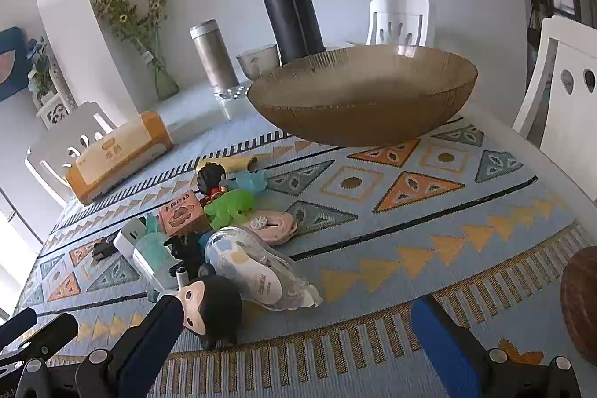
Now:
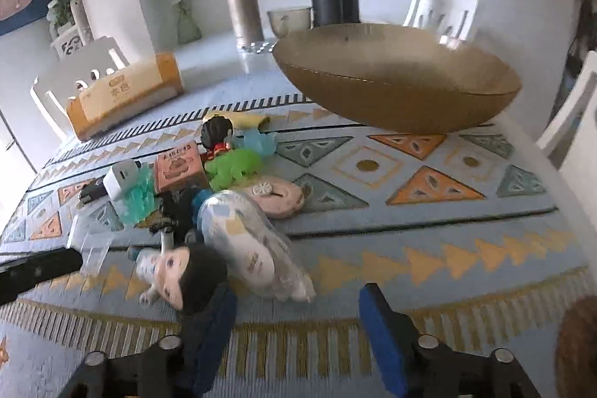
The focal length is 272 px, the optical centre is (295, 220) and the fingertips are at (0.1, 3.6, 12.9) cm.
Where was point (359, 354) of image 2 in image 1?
[371, 346]
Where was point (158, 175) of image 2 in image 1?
[164, 225]
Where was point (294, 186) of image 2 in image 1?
[287, 214]
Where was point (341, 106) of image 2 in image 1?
[318, 134]
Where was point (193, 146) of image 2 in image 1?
[191, 195]
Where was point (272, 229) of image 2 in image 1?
[273, 252]
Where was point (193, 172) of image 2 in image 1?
[196, 217]
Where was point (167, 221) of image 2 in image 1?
[180, 262]
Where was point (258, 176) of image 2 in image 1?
[254, 211]
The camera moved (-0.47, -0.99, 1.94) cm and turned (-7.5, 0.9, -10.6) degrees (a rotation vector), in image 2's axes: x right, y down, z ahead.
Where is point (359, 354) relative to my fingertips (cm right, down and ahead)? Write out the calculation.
In image 1: (371, 346)
Lens distortion: large, but it mostly cancels out here
Without the rotation = (371, 346) rotated by (7.5, -0.9, 10.6) degrees = (343, 315)
Disparity in y = 315 - 354 = -39 px
Pixels from centre = 315 - 220 = 95 px
Depth = (focal length * move down - pixels from centre * move ahead) / disparity = (272 * (-0.99) - 95 * 1.94) / (-39) = (-269.28 - 184.3) / (-39) = -453.58 / (-39) = 11.6 cm
Right of the camera ≈ 3.1 cm
Down from the camera ≈ 6.4 cm
From the fingertips = (right, down, depth) - fingertips = (3.1, 6.4, 11.6) - (0.1, 3.6, 12.9) = (3.0, 2.8, -1.3) cm
Would the fingertips close on that exact spot? no
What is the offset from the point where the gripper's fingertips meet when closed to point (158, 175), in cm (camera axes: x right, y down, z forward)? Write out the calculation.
In image 1: (164, 225)
Lens distortion: too large to triangulate
Estimated depth ≈ 21.1 cm
Right of the camera ≈ -11.8 cm
Down from the camera ≈ -3.9 cm
From the fingertips = (right, down, depth) - fingertips = (-11.8, -3.9, 21.1) - (0.1, 3.6, 12.9) = (-11.9, -7.5, 8.2) cm
Would the fingertips close on that exact spot? no
